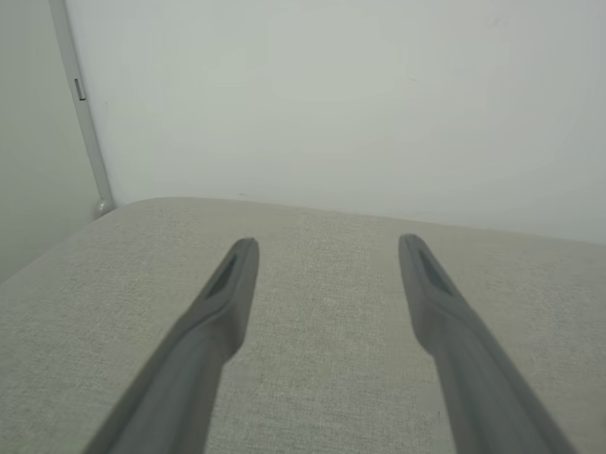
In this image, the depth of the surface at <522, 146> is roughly 0.531 m.
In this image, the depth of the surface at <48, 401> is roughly 0.236 m.
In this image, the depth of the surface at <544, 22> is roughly 0.448 m.
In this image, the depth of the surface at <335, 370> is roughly 0.248 m.
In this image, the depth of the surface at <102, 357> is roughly 0.264 m.
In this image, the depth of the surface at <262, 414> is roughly 0.223 m.
